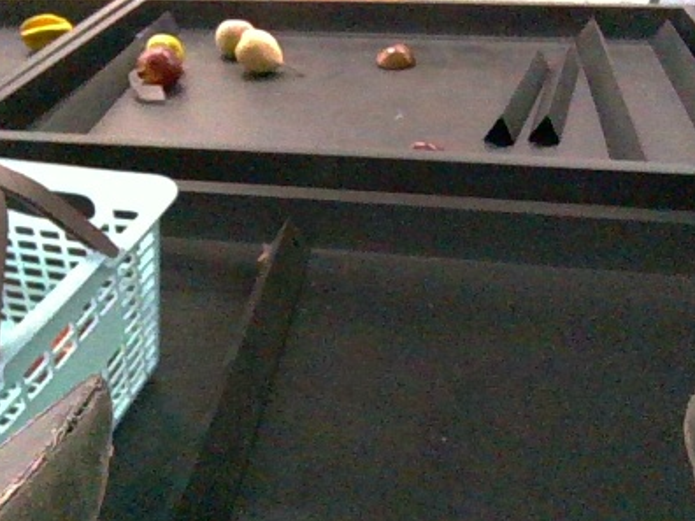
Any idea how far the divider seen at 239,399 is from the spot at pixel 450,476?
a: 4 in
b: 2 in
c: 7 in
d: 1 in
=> c
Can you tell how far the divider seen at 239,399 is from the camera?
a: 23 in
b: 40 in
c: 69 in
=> a
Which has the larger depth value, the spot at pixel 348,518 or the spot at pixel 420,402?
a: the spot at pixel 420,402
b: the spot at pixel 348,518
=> a
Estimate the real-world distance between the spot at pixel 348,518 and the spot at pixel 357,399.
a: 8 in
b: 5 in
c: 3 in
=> b
